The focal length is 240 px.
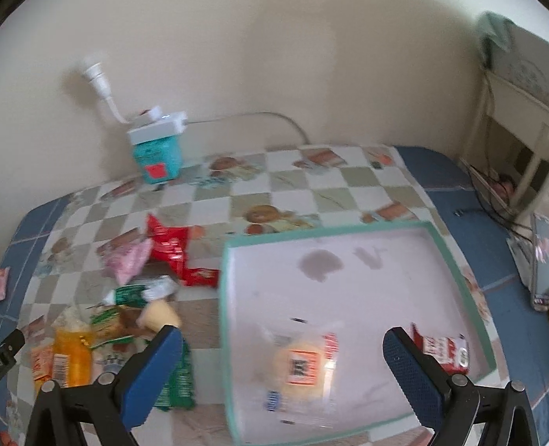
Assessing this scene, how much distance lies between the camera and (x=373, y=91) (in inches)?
17.16

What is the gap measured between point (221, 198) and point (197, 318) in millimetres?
211

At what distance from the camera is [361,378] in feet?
0.644

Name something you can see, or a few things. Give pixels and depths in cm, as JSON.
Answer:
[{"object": "red packet", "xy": [170, 250], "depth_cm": 27.6}, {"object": "pink packet", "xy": [127, 260], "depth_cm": 25.0}, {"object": "red-and-white packet", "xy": [444, 351], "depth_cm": 17.9}, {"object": "orange label", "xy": [302, 367], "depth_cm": 17.3}]

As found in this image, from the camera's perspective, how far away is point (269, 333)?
0.238 meters

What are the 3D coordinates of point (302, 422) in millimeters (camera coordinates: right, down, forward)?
(25, 187, 170)

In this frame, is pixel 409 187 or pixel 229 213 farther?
pixel 409 187

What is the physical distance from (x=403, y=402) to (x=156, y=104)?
1.995 feet

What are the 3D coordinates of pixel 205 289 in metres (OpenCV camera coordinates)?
(-0.086, 0.080, 0.282)

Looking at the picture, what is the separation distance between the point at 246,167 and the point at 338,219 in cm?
21.2

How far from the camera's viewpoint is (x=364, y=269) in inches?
11.34

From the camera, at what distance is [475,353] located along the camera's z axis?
0.185 meters

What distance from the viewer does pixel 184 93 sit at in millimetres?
403

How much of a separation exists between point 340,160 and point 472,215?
290 mm

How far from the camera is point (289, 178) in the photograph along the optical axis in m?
0.430

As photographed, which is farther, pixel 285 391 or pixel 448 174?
pixel 448 174

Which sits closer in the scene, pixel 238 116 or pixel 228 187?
pixel 228 187

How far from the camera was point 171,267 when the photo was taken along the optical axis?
28.3 centimetres
